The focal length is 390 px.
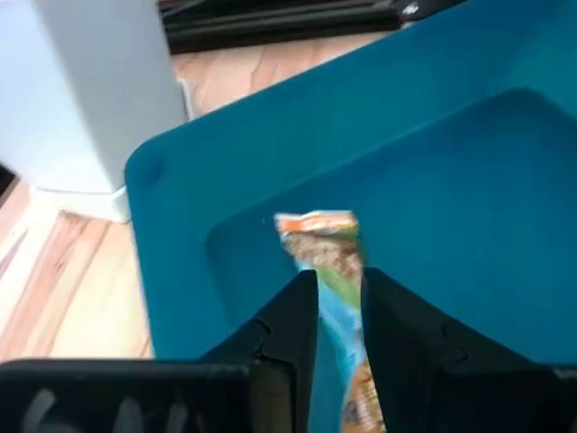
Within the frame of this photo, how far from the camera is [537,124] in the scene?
0.22 m

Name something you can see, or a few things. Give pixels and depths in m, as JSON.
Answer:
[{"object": "white pot", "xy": [87, 98], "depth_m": 0.195}, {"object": "dark blue tray", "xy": [495, 181], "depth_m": 0.210}, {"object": "granola bar", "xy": [328, 260], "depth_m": 0.188}, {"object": "wooden table", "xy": [27, 289], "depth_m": 0.249}]

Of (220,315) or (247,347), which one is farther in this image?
(220,315)

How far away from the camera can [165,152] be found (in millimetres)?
198

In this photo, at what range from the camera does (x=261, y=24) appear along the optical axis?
0.34 m

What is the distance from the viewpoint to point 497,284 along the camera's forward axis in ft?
0.58

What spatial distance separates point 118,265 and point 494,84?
26.1 cm

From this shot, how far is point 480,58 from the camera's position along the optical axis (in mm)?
224

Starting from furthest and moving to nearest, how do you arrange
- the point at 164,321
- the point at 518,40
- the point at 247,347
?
the point at 518,40, the point at 164,321, the point at 247,347

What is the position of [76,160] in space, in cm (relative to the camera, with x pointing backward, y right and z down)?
(-22.5, -12.0, -3.2)

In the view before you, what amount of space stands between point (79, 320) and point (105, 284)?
0.02 meters

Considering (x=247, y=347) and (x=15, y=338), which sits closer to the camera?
(x=247, y=347)

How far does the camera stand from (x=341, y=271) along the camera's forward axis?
183 millimetres

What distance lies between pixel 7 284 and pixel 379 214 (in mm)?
238

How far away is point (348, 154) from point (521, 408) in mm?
210

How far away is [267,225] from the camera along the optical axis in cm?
23.1

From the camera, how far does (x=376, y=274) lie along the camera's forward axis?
3.89 inches

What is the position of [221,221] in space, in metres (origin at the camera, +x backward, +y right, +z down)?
(-0.239, -0.040, 0.003)
